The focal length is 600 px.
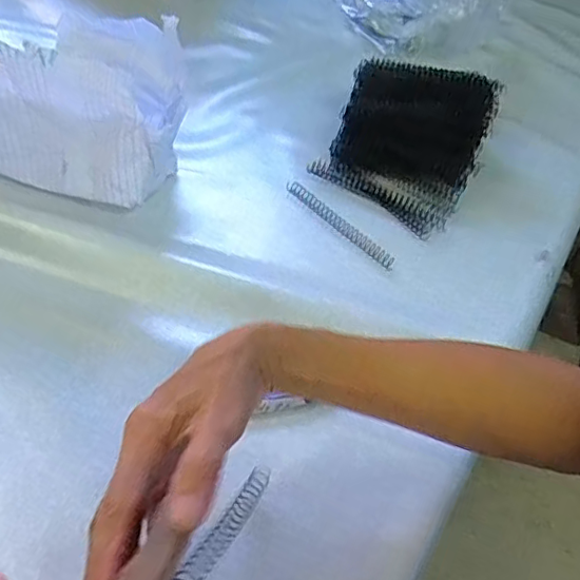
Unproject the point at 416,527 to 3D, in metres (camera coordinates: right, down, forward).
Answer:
(0.084, 0.158, 0.398)

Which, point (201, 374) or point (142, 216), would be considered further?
point (142, 216)

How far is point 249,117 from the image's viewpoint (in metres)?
0.768

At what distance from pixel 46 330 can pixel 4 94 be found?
23.0cm

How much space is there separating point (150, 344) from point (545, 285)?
0.378 meters

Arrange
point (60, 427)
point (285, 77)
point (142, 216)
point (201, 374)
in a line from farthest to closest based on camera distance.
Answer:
1. point (285, 77)
2. point (142, 216)
3. point (60, 427)
4. point (201, 374)

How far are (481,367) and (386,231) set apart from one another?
0.267 metres

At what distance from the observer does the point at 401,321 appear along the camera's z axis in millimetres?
524

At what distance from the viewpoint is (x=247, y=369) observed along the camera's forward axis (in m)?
0.327

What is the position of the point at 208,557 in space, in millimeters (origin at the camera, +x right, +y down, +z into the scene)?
(-51, 165, 371)

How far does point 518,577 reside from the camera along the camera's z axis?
130.5 centimetres

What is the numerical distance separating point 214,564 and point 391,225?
373 mm

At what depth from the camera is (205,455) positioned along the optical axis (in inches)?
11.05

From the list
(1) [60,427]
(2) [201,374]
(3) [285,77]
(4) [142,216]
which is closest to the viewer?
(2) [201,374]

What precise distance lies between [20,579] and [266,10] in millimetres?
910

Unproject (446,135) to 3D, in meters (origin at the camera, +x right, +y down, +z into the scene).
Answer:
(0.177, -0.175, 0.678)

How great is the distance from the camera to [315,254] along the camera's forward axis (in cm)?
57.6

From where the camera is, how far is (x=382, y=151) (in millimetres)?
678

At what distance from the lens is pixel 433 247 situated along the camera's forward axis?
605 millimetres

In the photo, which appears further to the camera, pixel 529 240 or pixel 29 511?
pixel 529 240

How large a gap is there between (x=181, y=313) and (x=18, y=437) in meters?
0.155

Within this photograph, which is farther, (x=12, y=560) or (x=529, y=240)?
(x=529, y=240)

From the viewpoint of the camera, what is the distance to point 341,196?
65.1 centimetres
